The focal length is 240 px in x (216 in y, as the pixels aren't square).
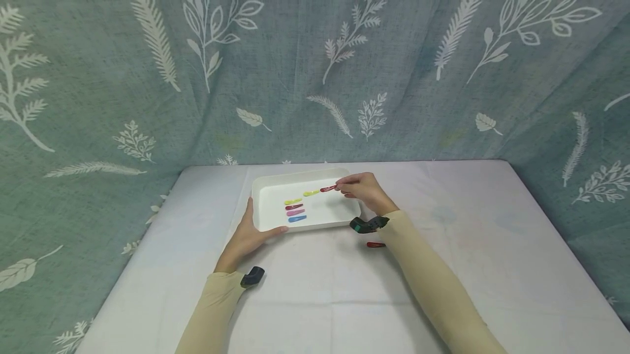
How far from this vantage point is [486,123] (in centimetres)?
62.5

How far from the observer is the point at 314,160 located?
73.9cm

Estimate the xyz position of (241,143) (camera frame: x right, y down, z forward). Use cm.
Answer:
(-25.1, -10.8, 69.9)

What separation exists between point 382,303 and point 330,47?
0.57m

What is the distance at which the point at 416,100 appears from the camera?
22.80 inches

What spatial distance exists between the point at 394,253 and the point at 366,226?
75mm

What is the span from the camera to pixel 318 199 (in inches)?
25.43

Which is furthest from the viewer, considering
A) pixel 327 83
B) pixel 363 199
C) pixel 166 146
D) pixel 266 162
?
pixel 266 162

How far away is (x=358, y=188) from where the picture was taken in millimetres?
501

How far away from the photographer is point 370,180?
1.706 feet

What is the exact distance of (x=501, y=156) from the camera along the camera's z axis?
701 millimetres

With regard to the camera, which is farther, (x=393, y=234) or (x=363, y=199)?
(x=363, y=199)

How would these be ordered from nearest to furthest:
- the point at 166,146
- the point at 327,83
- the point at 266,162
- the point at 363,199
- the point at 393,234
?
1. the point at 393,234
2. the point at 363,199
3. the point at 327,83
4. the point at 166,146
5. the point at 266,162

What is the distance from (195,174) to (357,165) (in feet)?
1.67

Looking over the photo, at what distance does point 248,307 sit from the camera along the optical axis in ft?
1.55

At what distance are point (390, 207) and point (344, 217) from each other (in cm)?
16.2

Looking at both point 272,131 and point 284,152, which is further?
point 284,152

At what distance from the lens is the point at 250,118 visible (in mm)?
637

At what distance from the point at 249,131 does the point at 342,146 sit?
0.879 ft

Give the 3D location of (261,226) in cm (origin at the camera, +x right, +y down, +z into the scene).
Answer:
(-16.4, 14.2, 59.9)

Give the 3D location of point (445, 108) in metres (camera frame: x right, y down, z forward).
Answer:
(0.297, -0.188, 0.596)

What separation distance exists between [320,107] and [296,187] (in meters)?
0.25

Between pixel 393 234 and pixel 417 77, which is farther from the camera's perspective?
pixel 417 77
